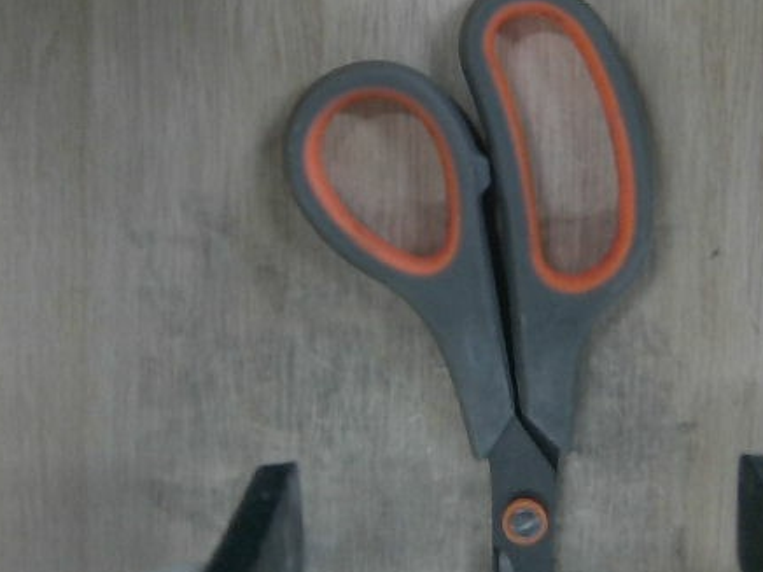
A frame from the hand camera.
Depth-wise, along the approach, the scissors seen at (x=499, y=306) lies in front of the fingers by 24 mm.
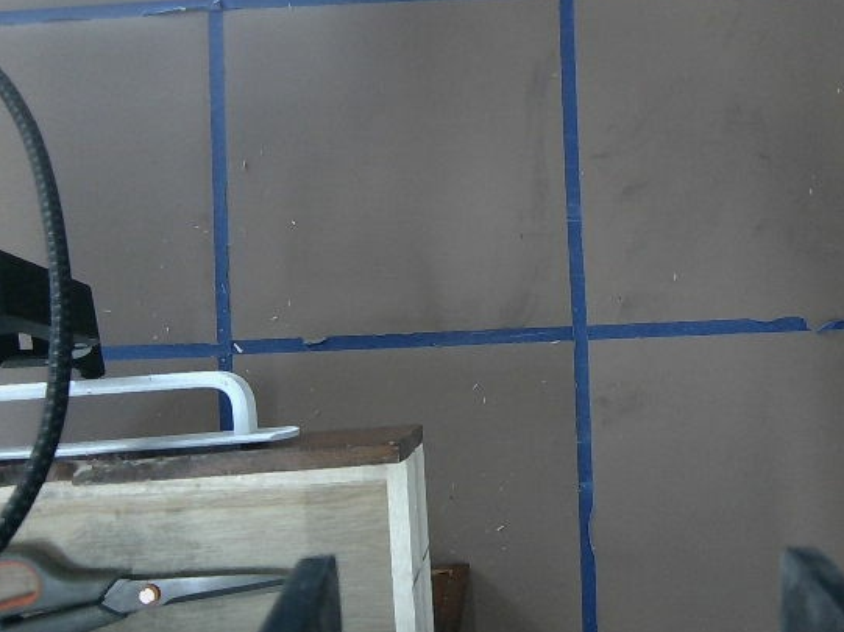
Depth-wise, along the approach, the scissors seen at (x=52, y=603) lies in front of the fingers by 182 mm.
